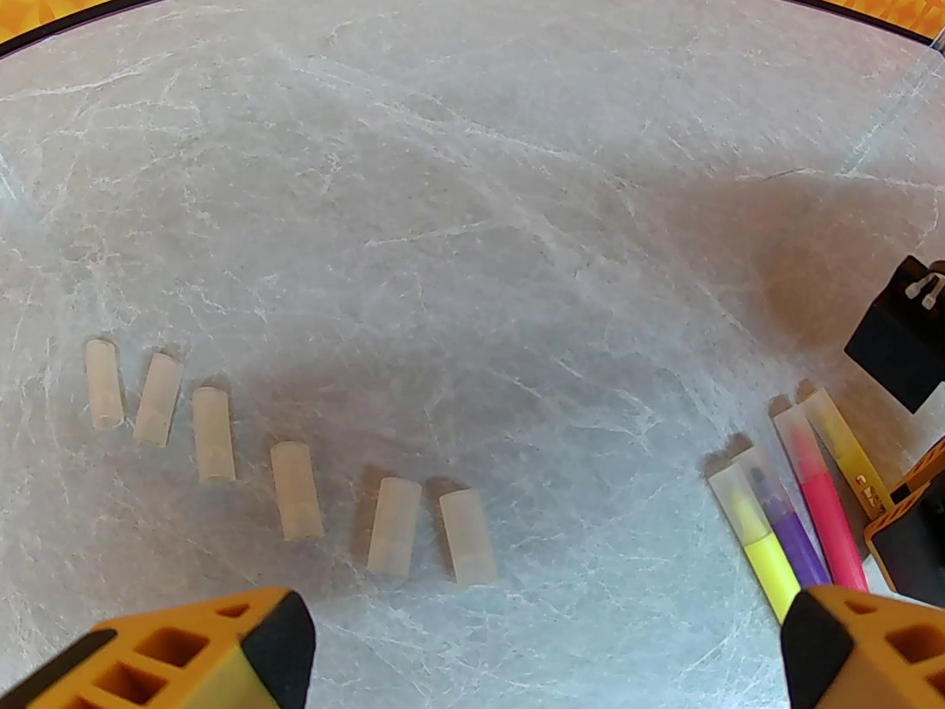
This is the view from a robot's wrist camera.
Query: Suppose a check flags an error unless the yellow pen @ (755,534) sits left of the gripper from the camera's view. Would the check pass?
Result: No
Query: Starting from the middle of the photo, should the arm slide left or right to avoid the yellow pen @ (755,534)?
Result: Left
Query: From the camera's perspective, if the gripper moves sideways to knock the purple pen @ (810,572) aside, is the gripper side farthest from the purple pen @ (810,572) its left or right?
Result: Left
